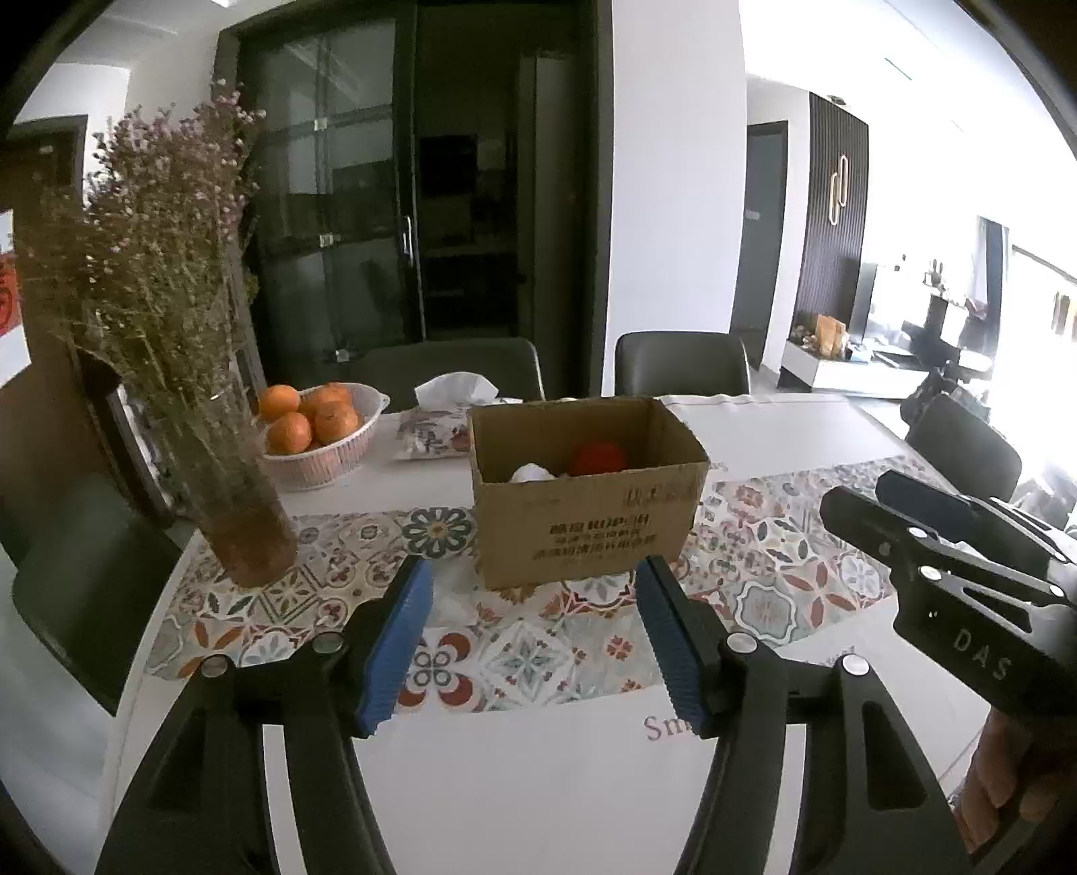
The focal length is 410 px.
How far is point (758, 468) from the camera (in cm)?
63.5
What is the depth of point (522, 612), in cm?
41.8
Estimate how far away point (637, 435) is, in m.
0.53
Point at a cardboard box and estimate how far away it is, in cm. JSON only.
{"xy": [566, 527], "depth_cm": 40.0}
